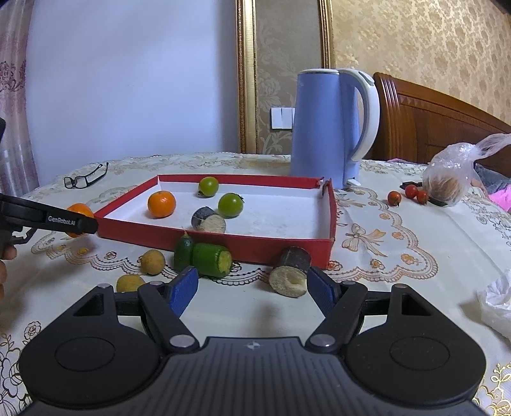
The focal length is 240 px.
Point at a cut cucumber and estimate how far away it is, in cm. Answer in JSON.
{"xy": [211, 260], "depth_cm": 21.8}
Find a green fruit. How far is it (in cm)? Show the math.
Location: (231, 203)
Opposite edges: (218, 202), (243, 208)
Apparent span = sqrt((243 - 218)^2 + (208 - 202)^2) = 26 px
True span: about 3.5 cm
Depth = focal length * true span / apparent span = 240 * 3.5 / 26 = 32.3 cm
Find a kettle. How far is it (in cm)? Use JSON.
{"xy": [329, 146], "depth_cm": 41.2}
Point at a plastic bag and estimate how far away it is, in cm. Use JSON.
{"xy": [447, 176], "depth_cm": 32.2}
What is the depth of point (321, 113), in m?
0.40
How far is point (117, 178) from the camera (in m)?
0.56
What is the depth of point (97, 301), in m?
0.07
